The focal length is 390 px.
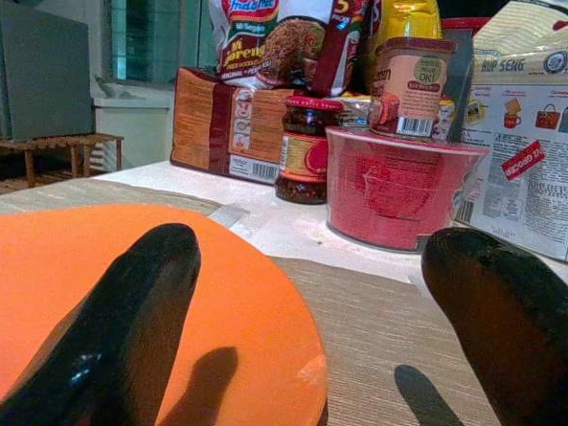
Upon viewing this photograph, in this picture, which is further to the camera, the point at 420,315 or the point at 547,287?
the point at 420,315

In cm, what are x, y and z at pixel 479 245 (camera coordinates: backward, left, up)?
(-8.2, -4.2, -0.7)

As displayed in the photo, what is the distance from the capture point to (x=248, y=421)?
0.11 m

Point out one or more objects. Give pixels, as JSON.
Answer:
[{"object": "plate", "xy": [96, 271]}]

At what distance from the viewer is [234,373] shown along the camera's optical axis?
0.13m

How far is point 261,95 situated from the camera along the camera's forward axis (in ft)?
1.46

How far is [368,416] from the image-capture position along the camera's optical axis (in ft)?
0.43

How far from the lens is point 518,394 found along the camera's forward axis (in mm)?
71

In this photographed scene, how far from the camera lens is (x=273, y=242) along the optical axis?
290mm

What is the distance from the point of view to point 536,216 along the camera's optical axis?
0.33 meters

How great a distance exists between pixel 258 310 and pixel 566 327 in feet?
0.41

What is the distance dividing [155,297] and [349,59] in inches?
16.03

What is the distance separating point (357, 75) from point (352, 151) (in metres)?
0.21

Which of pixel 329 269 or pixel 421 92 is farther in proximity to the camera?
pixel 421 92

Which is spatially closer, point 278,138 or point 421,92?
point 421,92

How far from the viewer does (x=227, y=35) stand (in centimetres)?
45.4

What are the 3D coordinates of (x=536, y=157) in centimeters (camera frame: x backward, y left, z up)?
(-31.9, -21.1, 4.6)

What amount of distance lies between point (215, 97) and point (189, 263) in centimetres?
40.2
